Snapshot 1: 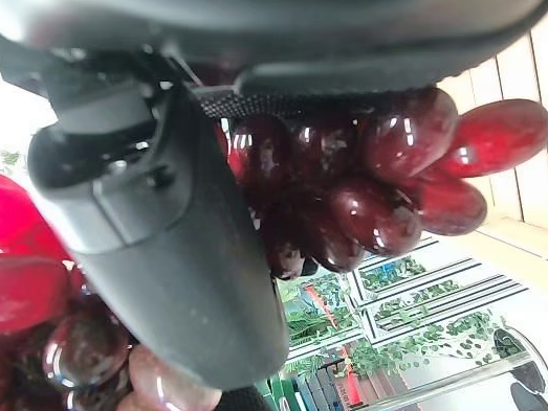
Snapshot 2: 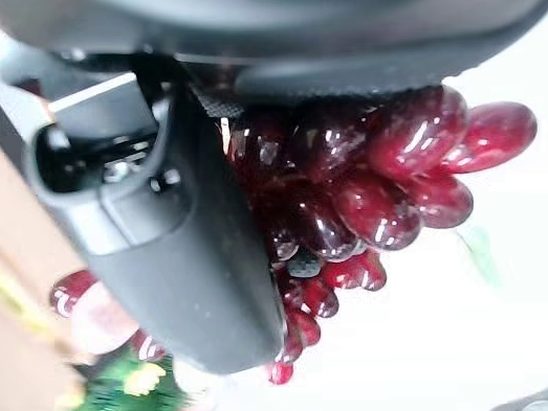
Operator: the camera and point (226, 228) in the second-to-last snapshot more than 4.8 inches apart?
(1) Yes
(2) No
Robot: 2
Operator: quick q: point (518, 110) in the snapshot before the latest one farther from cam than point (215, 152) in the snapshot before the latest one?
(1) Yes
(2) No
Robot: 1
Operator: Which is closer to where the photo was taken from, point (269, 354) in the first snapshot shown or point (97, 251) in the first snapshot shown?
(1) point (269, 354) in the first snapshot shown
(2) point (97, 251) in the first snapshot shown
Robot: 2
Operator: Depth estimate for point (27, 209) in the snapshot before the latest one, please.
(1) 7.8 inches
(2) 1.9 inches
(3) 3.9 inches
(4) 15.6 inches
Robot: 3
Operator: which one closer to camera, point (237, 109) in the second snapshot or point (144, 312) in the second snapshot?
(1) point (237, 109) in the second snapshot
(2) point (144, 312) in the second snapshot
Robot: 2
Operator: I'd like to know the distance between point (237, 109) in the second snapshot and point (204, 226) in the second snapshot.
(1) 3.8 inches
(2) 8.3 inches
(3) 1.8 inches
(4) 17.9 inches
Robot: 3
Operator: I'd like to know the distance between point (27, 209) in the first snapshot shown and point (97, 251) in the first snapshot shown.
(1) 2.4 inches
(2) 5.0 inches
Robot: 1
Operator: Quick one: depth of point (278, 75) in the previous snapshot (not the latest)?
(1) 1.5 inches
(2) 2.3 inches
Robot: 2
